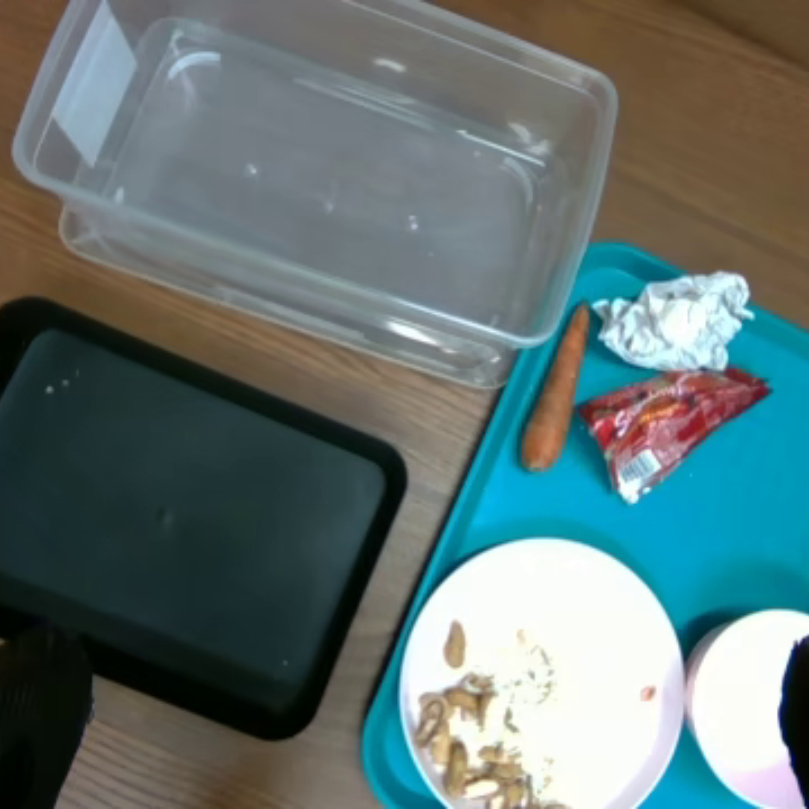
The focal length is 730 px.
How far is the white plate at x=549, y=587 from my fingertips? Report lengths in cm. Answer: 40.5
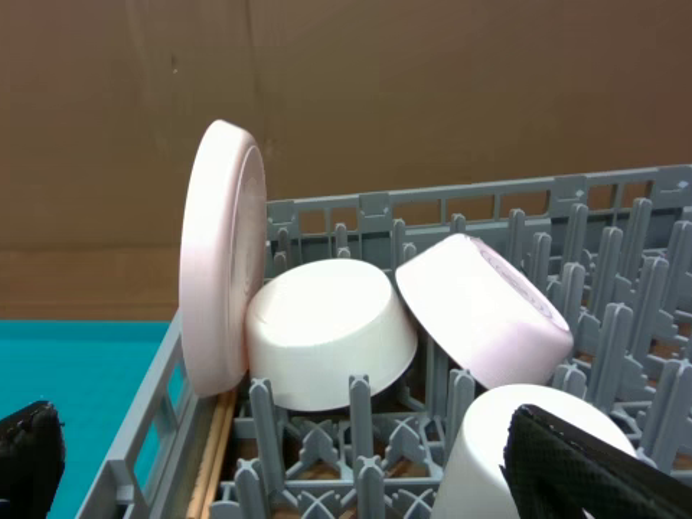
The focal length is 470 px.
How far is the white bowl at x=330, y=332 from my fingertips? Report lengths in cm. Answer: 17.9
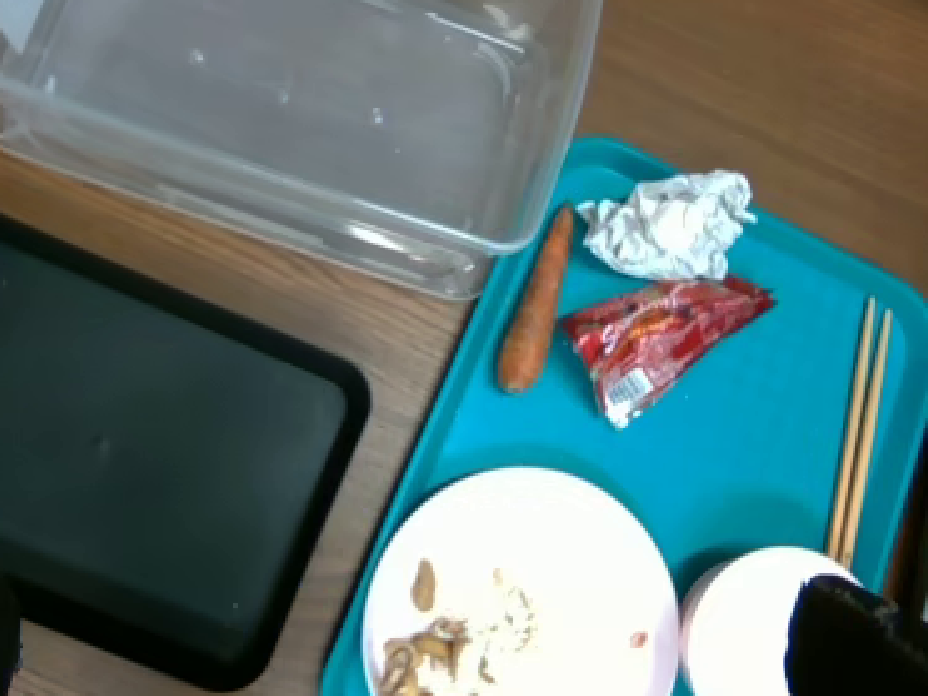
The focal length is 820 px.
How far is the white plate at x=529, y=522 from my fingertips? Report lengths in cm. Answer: 40.5
